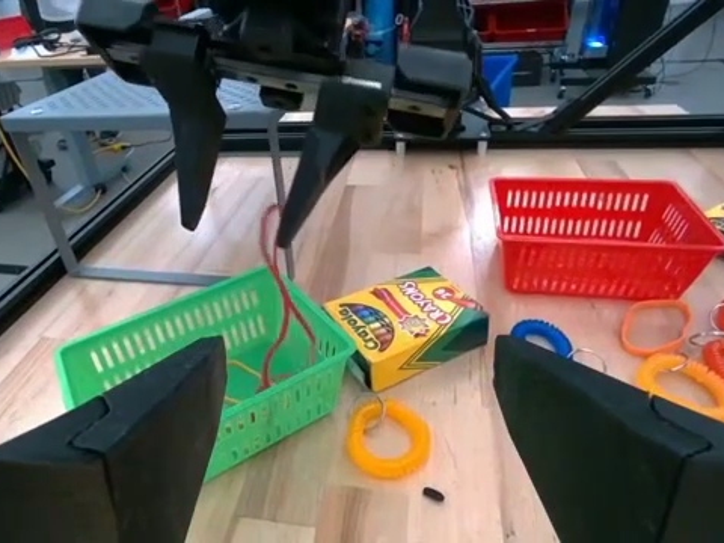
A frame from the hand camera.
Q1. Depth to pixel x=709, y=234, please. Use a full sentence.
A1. The scene depth at pixel x=709, y=234 is 37cm.

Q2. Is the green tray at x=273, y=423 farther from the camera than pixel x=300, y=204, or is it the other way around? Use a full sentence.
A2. Out of the green tray at x=273, y=423 and pixel x=300, y=204, the one further from the camera is the green tray at x=273, y=423.

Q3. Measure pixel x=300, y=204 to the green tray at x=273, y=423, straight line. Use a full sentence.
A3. Measured point to point, pixel x=300, y=204 and the green tray at x=273, y=423 are 13cm apart.

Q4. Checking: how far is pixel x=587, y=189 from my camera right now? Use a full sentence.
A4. In this image, the depth of pixel x=587, y=189 is roughly 45cm.

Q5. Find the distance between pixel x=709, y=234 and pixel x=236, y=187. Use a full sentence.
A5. Pixel x=236, y=187 lies at a distance from pixel x=709, y=234 of about 48cm.

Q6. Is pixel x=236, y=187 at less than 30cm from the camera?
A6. Nope

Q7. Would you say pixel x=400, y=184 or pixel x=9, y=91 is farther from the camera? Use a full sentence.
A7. Out of pixel x=400, y=184 and pixel x=9, y=91, the one further from the camera is pixel x=9, y=91.

